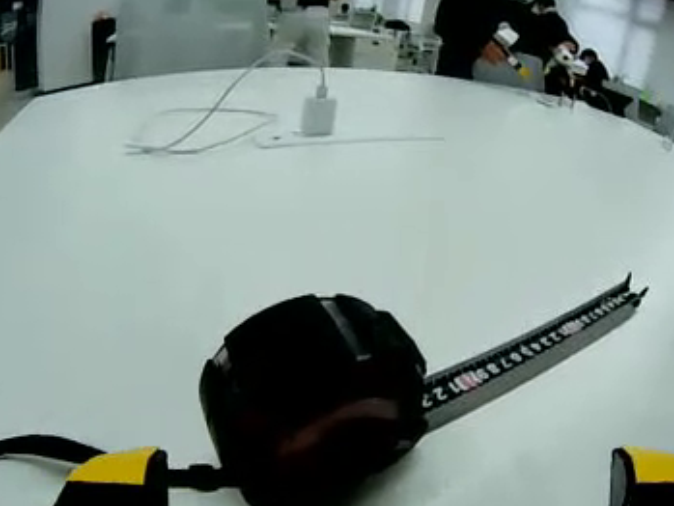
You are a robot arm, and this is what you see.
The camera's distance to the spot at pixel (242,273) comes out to 29.0cm.
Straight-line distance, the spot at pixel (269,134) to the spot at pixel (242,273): 31.8cm.
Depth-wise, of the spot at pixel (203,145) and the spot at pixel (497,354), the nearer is the spot at pixel (497,354).
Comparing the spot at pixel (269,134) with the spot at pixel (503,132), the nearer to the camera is the spot at pixel (269,134).
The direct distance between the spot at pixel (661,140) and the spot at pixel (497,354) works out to 169.2cm.
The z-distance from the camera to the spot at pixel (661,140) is 125.3cm.
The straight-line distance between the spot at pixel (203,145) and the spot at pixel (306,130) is 14.3cm.
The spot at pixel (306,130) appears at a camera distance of 54.9cm.
